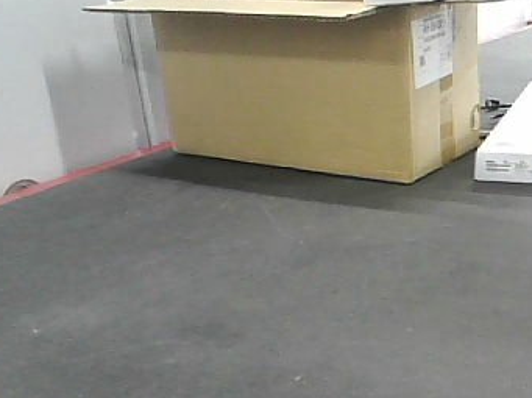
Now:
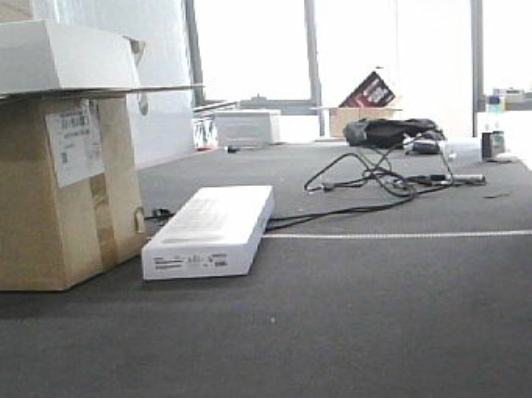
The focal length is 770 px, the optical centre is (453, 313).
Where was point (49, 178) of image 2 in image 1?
[408, 80]
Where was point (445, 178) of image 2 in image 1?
out of view
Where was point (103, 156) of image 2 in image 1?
[453, 57]
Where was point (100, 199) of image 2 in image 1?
[445, 95]
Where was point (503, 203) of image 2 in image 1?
out of view
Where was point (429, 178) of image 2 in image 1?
out of view
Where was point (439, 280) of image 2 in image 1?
out of view
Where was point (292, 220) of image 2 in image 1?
out of view
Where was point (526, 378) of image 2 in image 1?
out of view
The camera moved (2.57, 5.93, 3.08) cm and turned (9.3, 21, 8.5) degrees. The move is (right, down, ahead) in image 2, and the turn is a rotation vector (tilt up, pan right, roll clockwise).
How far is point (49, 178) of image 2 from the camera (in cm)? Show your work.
Match in image 1: (408, 80)
Lens distortion: small
With the camera's turn undone = (408, 80) rotated by (-9.3, -21, -8.5) degrees = (84, 227)
Disparity in y = 227 - 178 = 49 px
Pixels from centre = 227 - 313 = -86 px
Depth = (focal length * move down - pixels from centre * move ahead) / disparity = (770 * 5.93 - (-86) * 3.08) / 49 = (4566.1 - (-264.88)) / 49 = 4830.98 / 49 = 98.6 cm
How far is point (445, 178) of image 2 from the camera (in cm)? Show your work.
Match in image 1: out of view, so can't triangulate
Depth by eye ~ 201.6 cm
